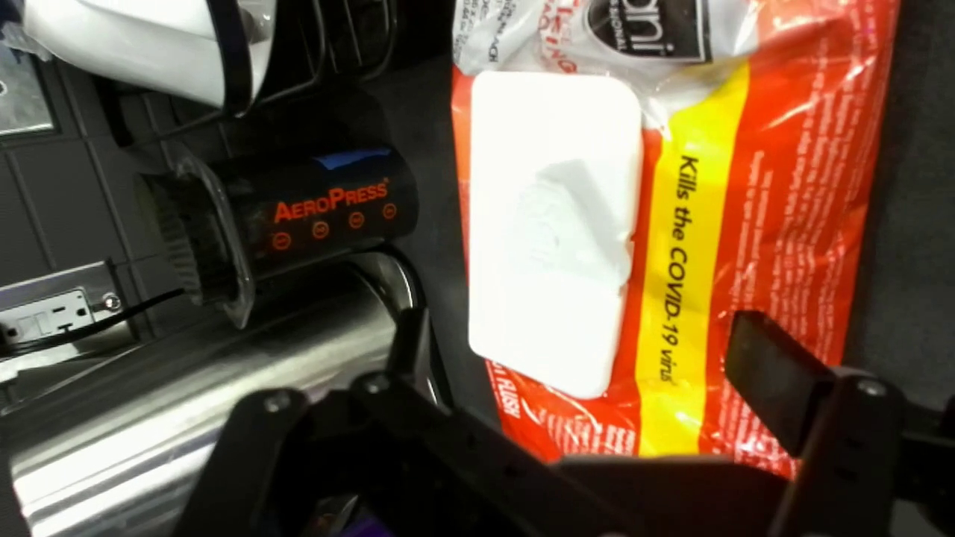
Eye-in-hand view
distance the white rectangular lid at column 552, row 216 to the black AeroPress canister at column 321, row 201: 17.4cm
the white rectangular lid vs the black AeroPress canister nearer: the white rectangular lid
max dimension of the white rectangular lid: 11.0cm
